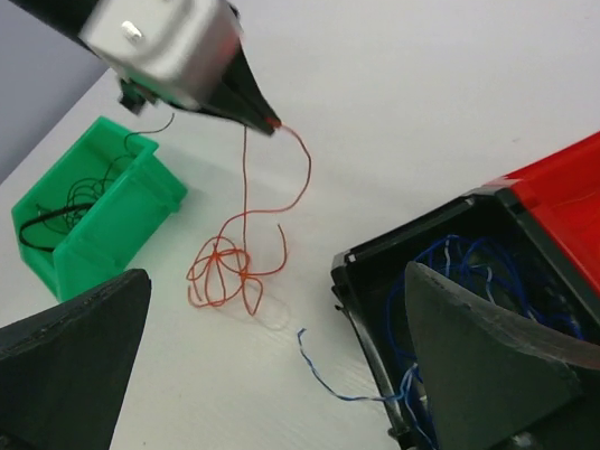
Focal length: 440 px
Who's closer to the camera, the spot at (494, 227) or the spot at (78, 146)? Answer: the spot at (494, 227)
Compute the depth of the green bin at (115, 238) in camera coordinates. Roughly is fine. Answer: 442 millimeters
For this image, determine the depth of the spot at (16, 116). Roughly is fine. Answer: 670 millimeters
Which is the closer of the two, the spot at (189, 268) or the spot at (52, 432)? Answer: the spot at (52, 432)
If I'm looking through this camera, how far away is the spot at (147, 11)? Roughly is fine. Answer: 159 millimeters
